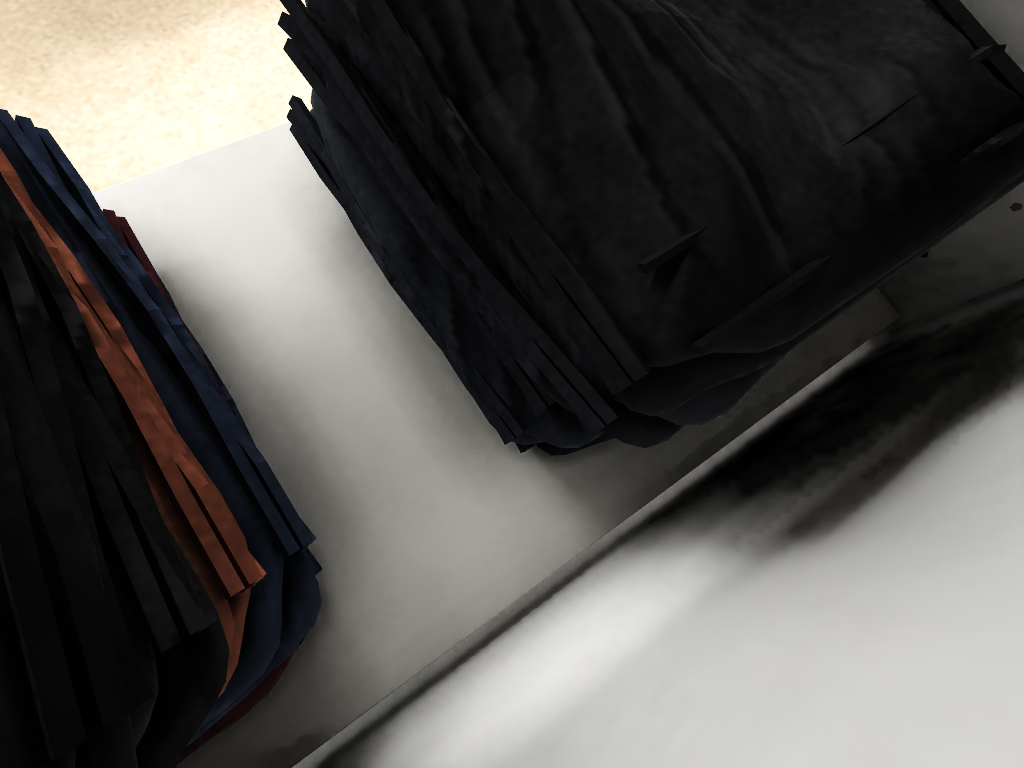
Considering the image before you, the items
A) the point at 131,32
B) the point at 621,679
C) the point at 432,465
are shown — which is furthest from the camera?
the point at 131,32

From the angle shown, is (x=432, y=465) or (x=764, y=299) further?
(x=432, y=465)

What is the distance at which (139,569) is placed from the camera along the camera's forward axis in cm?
10.4

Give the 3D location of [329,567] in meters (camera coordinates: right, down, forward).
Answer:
(-0.093, 0.094, 0.224)

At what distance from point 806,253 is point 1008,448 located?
78 mm

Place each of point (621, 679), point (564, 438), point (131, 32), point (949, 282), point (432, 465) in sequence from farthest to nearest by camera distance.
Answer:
point (131, 32) > point (949, 282) > point (432, 465) > point (564, 438) > point (621, 679)

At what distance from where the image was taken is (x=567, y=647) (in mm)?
171

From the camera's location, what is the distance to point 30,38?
1729 mm

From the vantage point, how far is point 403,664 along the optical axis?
0.715 ft

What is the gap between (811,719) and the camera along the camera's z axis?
0.085 metres

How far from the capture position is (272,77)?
1829 millimetres

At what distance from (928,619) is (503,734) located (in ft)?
0.398

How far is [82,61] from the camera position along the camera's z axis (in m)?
1.733

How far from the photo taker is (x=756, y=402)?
0.280m

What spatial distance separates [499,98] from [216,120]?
219.9 cm

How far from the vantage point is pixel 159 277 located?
0.787 feet

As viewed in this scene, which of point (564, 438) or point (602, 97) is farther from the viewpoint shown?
point (564, 438)

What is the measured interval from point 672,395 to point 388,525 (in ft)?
0.534

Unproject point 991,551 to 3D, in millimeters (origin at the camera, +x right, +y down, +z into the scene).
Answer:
(104, 36, 95)

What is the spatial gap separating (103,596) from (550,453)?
0.595 feet

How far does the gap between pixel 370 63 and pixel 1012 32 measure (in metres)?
0.295

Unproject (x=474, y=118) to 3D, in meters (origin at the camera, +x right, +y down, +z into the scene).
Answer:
(-0.012, -0.087, 0.144)

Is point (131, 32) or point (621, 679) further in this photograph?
point (131, 32)
